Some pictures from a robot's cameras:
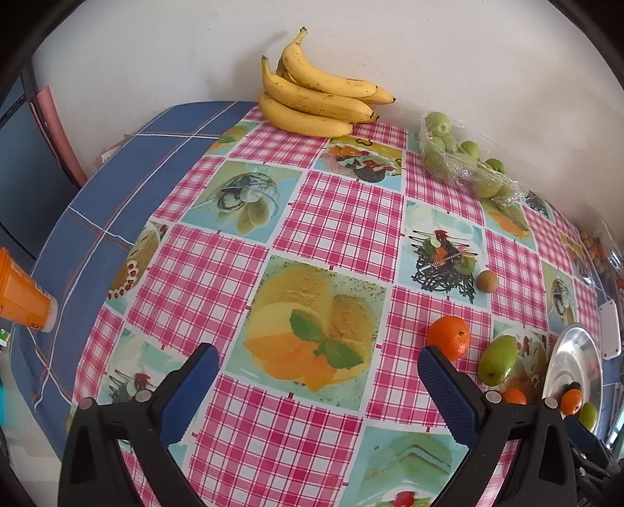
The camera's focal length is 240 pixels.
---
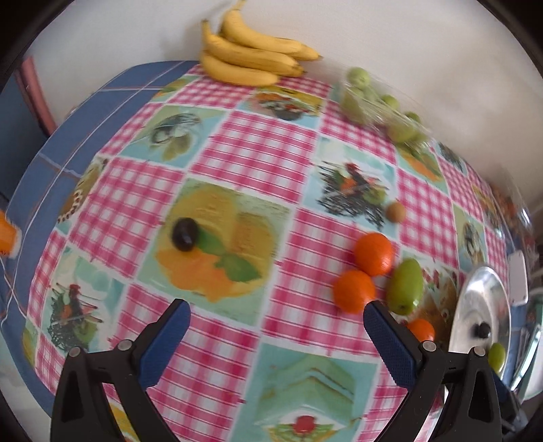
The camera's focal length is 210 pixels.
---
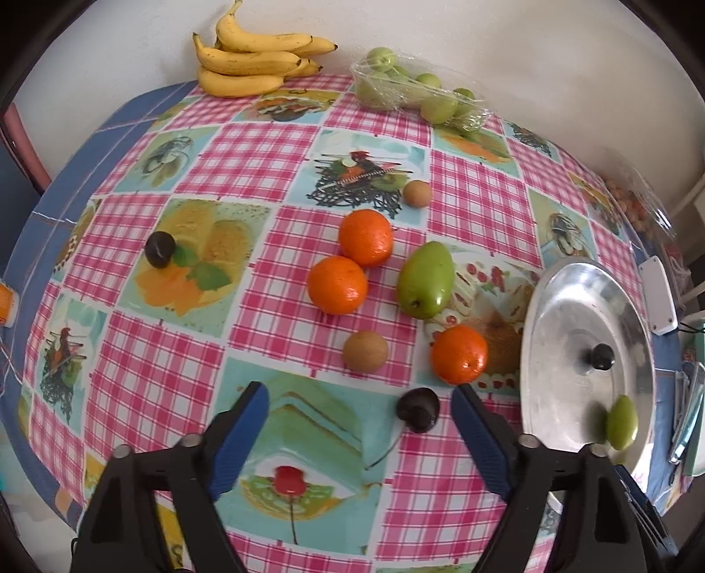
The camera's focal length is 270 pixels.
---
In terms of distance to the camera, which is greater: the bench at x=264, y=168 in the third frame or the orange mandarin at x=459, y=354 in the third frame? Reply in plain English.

Between the bench at x=264, y=168 in the third frame and the orange mandarin at x=459, y=354 in the third frame, the greater distance from the camera belongs to the bench.

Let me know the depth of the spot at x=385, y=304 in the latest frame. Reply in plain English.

The distance from the camera to the spot at x=385, y=304 in the latest frame is 18.8 cm.

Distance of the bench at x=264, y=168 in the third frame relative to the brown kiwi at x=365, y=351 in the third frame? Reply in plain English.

Measured in 3D, the distance from the brown kiwi at x=365, y=351 in the third frame to the bench at x=264, y=168 in the third frame is 19.9 cm.

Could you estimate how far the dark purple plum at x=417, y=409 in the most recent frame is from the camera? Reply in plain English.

The z-distance from the camera to the dark purple plum at x=417, y=409 in the most recent frame is 14.6 cm.

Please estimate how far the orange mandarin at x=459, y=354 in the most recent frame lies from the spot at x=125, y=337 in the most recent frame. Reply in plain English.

A string stretched from the orange mandarin at x=459, y=354 in the most recent frame to the spot at x=125, y=337 in the most recent frame would measure 24.4 cm.

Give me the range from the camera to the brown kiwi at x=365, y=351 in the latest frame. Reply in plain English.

The camera sees the brown kiwi at x=365, y=351 in the latest frame at a depth of 15.3 cm.

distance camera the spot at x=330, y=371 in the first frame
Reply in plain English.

The distance from the camera to the spot at x=330, y=371 in the first frame is 18.4 cm.

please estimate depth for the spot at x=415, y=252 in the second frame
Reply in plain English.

The spot at x=415, y=252 in the second frame has a depth from the camera of 20.6 cm.

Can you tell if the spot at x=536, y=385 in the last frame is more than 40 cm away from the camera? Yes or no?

no

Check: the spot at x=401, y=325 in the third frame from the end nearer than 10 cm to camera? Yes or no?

no

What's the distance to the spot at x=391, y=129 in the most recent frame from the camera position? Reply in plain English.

Looking through the camera, the spot at x=391, y=129 in the most recent frame is about 26.0 cm away.

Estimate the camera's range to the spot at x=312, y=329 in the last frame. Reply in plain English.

Along the camera's viewing axis, the spot at x=312, y=329 in the last frame is 17.6 cm out.

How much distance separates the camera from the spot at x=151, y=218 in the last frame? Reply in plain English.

The distance from the camera to the spot at x=151, y=218 in the last frame is 19.6 cm.

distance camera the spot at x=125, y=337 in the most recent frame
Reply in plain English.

The spot at x=125, y=337 in the most recent frame has a depth from the camera of 15.6 cm.

